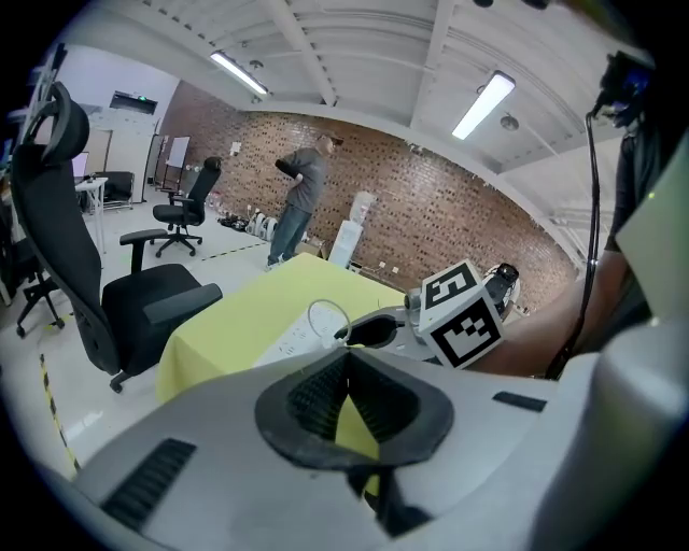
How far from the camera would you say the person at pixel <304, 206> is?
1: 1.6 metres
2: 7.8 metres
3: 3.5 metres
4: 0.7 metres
1
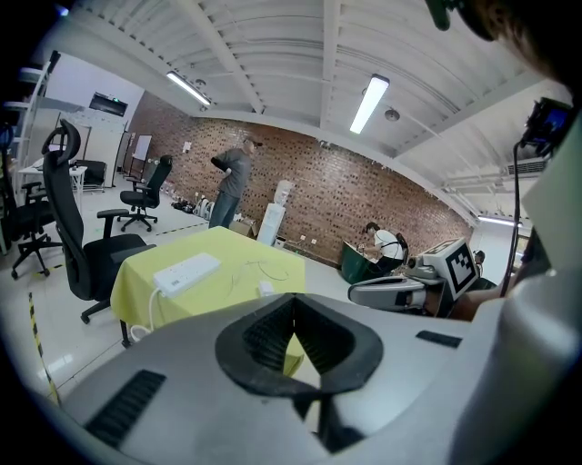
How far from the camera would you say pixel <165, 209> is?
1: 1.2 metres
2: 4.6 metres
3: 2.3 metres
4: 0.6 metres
3
